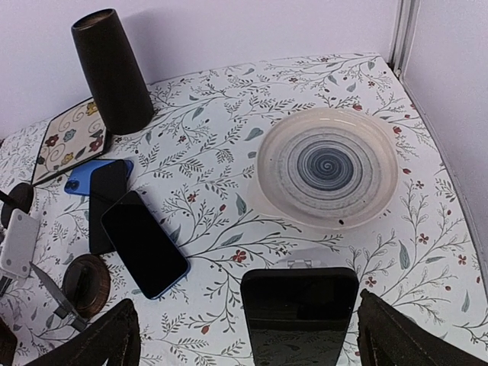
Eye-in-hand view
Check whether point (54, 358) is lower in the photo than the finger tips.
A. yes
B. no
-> A. yes
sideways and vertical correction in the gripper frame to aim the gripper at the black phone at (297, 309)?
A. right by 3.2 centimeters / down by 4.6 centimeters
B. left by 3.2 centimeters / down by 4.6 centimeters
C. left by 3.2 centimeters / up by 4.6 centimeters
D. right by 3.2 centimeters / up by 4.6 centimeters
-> A. right by 3.2 centimeters / down by 4.6 centimeters
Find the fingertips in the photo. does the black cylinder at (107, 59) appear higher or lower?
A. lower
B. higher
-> B. higher
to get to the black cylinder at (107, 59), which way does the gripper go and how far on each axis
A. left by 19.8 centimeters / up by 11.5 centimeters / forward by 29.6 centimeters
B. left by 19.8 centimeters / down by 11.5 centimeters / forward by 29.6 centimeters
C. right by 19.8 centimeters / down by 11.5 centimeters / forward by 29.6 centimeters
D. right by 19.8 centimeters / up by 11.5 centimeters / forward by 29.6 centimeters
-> A. left by 19.8 centimeters / up by 11.5 centimeters / forward by 29.6 centimeters
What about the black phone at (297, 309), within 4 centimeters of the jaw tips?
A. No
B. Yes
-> A. No
